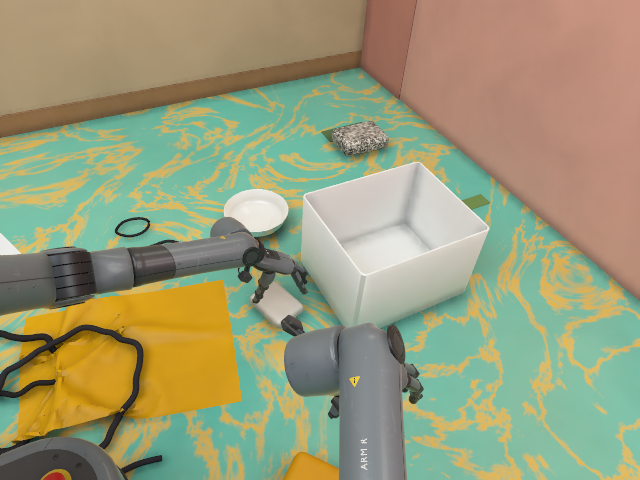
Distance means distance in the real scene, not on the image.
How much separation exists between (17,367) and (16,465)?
0.422 m

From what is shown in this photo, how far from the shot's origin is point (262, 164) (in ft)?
5.627

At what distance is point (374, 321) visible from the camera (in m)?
1.210

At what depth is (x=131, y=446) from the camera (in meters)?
1.014

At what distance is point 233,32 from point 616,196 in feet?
4.688

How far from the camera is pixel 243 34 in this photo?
1.919 m

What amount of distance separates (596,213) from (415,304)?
607mm

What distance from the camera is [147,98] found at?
1902mm

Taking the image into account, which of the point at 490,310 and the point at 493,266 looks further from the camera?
the point at 493,266

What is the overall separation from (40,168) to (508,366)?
154.3 centimetres

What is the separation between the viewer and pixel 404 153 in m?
1.806

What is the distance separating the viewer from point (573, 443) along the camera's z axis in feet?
3.499

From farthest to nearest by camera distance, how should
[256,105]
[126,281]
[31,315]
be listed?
[256,105]
[31,315]
[126,281]

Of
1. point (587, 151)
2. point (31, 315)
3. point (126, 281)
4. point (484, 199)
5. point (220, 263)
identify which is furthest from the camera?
point (484, 199)

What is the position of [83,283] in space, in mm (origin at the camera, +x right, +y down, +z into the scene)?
(-372, 68, 780)

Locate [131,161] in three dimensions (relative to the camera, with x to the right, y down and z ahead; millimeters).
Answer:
(-641, -267, 1689)

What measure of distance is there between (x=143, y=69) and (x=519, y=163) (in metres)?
1.367

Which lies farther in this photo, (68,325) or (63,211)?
(63,211)

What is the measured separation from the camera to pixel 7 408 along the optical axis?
3.469 feet

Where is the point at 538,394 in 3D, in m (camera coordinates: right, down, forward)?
(0.504, 0.356, 1.145)

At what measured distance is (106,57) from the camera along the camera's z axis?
5.712ft

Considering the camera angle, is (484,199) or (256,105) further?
(256,105)

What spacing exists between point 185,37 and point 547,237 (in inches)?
56.43
